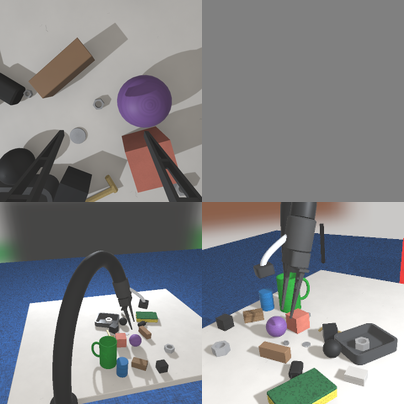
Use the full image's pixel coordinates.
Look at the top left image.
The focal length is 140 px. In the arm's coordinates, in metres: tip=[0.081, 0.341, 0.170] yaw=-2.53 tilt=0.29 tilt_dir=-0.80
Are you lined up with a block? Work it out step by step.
Block: at (144, 159)
Where the gripper would land: (106, 112)
Offset right in the picture ~ 0.040 m
Offset up in the picture ~ -0.038 m
Picture right, in the arm's axes = (cos(yaw), sin(yaw)) = (cos(-2.53), sin(-2.53)) = (-0.819, -0.574)
Picture up, in the arm's axes = (-sin(yaw), cos(yaw)) = (0.574, -0.819)
Move = offset right * picture right + offset up * picture up = 0.040 * (-0.819, -0.574) + (-0.038) * (0.574, -0.819) = (-0.055, 0.008) m
New position = tip + move = (0.081, 0.341) + (-0.055, 0.008) = (0.026, 0.349) m
Distance to move = sqrt((-0.055)**2 + 0.008**2) = 0.056 m
Lined up (within 0.02 m)? 0.056 >= 0.02, so no
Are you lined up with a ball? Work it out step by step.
Ball: at (144, 101)
Where the gripper would land: (106, 112)
Offset right in the picture ~ 0.035 m
Offset up in the picture ~ 0.023 m
Picture right, in the arm's axes = (cos(yaw), sin(yaw)) = (cos(-2.53), sin(-2.53)) = (-0.819, -0.574)
Picture up, in the arm's axes = (-sin(yaw), cos(yaw)) = (0.574, -0.819)
Move = offset right * picture right + offset up * picture up = 0.035 * (-0.819, -0.574) + 0.023 * (0.574, -0.819) = (-0.015, -0.039) m
New position = tip + move = (0.081, 0.341) + (-0.015, -0.039) = (0.066, 0.302) m
Distance to move = sqrt((-0.015)**2 + (-0.039)**2) = 0.042 m
Lined up (within 0.02 m)? 0.042 >= 0.02, so no
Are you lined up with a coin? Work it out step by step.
Coin: at (77, 136)
Where the gripper would land: (106, 112)
Offset right in the picture ~ -0.038 m
Offset up in the picture ~ -0.032 m
Picture right, in the arm's axes = (cos(yaw), sin(yaw)) = (cos(-2.53), sin(-2.53)) = (-0.819, -0.574)
Picture up, in the arm's axes = (-sin(yaw), cos(yaw)) = (0.574, -0.819)
Move = offset right * picture right + offset up * picture up = -0.038 * (-0.819, -0.574) + (-0.032) * (0.574, -0.819) = (0.013, 0.048) m
New position = tip + move = (0.081, 0.341) + (0.013, 0.048) = (0.094, 0.389) m
Distance to move = sqrt(0.013**2 + 0.048**2) = 0.050 m
Lined up (within 0.02 m)? 0.050 >= 0.02, so no
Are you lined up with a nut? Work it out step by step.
Nut: at (95, 105)
Where the gripper would land: (106, 112)
Offset right in the picture ~ -0.015 m
Offset up in the picture ~ 0.010 m
Picture right, in the arm's axes = (cos(yaw), sin(yaw)) = (cos(-2.53), sin(-2.53)) = (-0.819, -0.574)
Picture up, in the arm's axes = (-sin(yaw), cos(yaw)) = (0.574, -0.819)
Move = offset right * picture right + offset up * picture up = -0.015 * (-0.819, -0.574) + 0.010 * (0.574, -0.819) = (0.018, 0.000) m
New position = tip + move = (0.081, 0.341) + (0.018, 0.000) = (0.099, 0.341) m
Distance to move = sqrt(0.018**2 + 0.000**2) = 0.018 m
Lined up (within 0.02 m)? 0.018 < 0.02, so yes
